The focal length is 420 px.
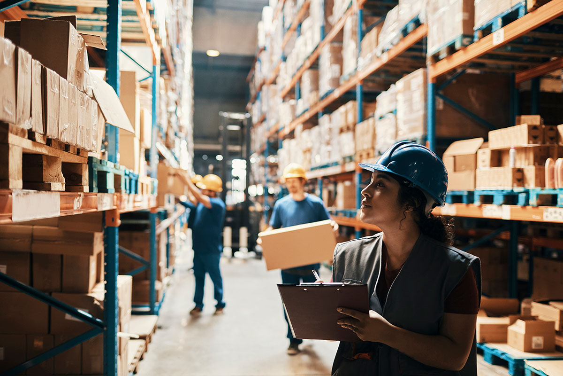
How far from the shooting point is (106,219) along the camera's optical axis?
299 centimetres

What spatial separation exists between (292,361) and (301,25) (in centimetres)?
787

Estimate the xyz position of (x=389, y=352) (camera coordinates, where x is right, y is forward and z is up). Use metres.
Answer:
(0.42, 1.65, -0.64)

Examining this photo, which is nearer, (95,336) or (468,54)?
(95,336)

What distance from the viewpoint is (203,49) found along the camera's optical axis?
1756 cm

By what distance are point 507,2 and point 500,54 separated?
89cm

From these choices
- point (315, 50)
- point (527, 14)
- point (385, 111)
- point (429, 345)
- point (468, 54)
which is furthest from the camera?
point (315, 50)

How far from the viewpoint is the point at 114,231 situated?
3066 mm

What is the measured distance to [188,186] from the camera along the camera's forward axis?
613 centimetres

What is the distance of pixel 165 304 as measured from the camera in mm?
6766

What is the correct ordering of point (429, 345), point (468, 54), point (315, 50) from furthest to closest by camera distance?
1. point (315, 50)
2. point (468, 54)
3. point (429, 345)

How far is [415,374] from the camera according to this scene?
1.60 m

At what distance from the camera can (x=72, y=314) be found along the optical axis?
287cm

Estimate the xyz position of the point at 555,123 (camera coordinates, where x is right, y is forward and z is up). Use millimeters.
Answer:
(3426, 5242, 800)

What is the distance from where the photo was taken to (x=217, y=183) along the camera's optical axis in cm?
697

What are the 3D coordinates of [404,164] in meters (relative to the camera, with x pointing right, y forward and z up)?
(0.50, 1.71, 0.09)

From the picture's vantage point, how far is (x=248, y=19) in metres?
18.0

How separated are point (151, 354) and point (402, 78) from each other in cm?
432

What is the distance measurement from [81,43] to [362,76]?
4888mm

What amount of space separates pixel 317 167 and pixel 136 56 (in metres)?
4.30

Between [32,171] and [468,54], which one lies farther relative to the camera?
[468,54]

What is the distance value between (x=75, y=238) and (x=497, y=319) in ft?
13.1

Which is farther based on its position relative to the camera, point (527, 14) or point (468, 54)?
point (468, 54)
